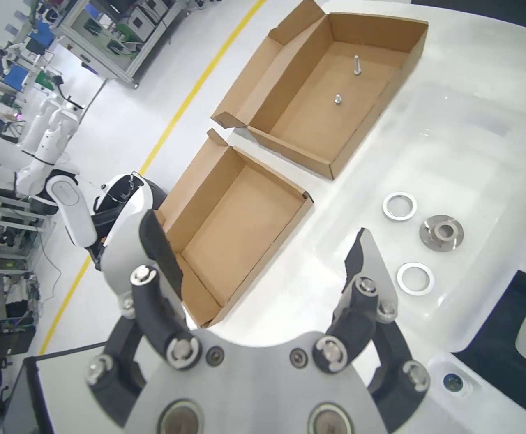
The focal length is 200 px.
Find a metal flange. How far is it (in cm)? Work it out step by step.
Pixel: (442, 233)
Edges: (441, 214), (441, 252)
Size in the image = 252 − 214 = 38 px
True size ≈ 5.7 cm
Distance = focal length × true size / size in the image = 200 × 5.7 / 38 = 30.0 cm
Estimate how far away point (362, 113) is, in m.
0.385
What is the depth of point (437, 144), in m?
0.317
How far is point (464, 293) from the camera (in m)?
0.260
